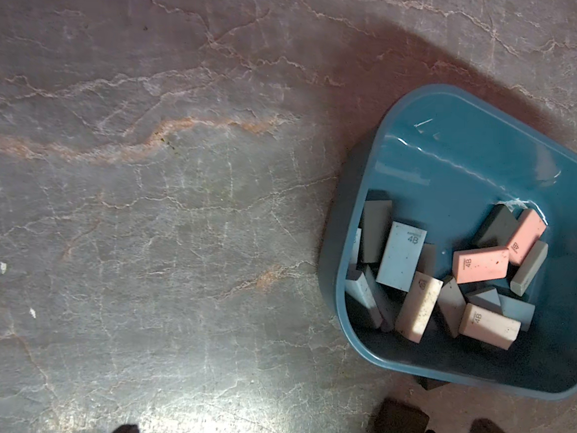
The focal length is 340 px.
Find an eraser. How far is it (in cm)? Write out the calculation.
Position in the image: (478, 264)
Opposite edges: (452, 268), (508, 261)
Apparent size = √((508 − 452)² + (268 − 261)²) = 56 px
Real size ≈ 4.9 cm
Depth = focal length × real size / apparent size = 340 × 4.9 / 56 = 29.8 cm
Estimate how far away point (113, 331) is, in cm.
21.5
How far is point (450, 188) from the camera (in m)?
0.281
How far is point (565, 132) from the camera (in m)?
0.321
